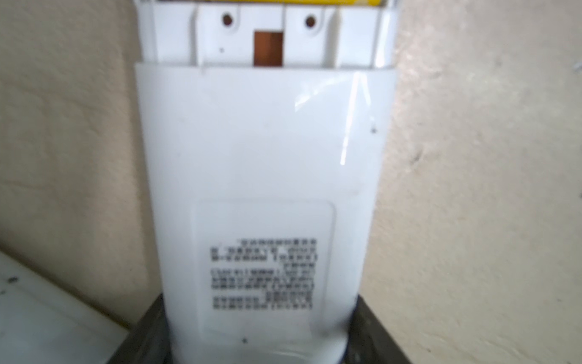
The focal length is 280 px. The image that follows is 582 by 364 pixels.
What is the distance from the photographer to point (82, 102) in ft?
0.199

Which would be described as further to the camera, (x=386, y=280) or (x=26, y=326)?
(x=386, y=280)

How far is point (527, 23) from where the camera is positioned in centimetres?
6.8

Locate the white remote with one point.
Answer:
(262,145)

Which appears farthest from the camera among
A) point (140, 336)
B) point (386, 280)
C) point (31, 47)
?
point (386, 280)

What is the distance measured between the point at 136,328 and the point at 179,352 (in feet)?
0.042

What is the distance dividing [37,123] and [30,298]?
0.048 metres

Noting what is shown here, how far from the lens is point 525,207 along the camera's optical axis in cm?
9.4

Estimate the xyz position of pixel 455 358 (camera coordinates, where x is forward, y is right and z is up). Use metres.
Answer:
(0.124, 0.061, -0.060)

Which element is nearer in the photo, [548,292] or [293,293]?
[293,293]

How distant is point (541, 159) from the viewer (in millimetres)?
86

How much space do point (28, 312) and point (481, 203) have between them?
0.130m

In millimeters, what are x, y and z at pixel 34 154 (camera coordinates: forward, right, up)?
(65, -65, 6)

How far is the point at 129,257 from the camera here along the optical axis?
0.274 feet

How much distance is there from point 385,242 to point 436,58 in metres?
0.051

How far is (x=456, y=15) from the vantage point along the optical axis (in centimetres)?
6.5

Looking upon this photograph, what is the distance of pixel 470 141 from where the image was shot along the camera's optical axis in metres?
0.081

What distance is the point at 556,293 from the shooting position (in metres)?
0.113
